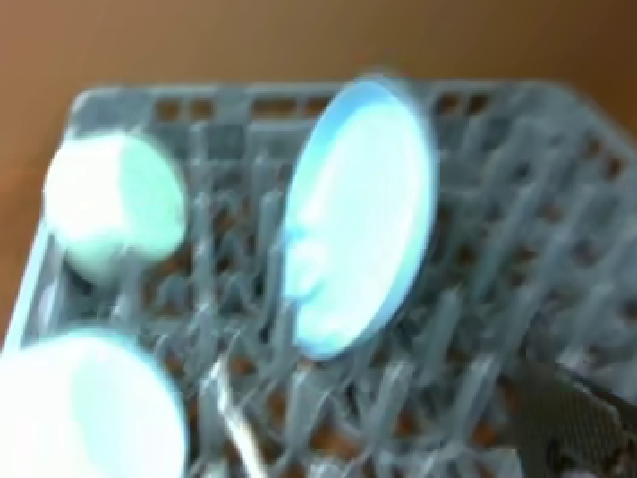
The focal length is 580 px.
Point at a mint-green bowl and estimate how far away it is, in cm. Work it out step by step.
Pixel: (115, 197)
Endpoints: (86, 137), (137, 255)
Size in pixels = √((137 - 86)² + (255 - 137)²) = 129 px
Actual size ≈ 9.7 cm
Depth = focal length × actual size / size in pixels = 580 × 9.7 / 129 = 43.6 cm
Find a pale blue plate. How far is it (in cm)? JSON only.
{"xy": [356, 213], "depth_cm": 41.1}
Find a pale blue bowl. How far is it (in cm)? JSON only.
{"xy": [79, 412], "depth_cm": 26.9}
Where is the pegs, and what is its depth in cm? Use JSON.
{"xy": [509, 294], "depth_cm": 46.4}
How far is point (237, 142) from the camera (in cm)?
59.3
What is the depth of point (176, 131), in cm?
58.4
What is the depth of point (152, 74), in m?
0.57
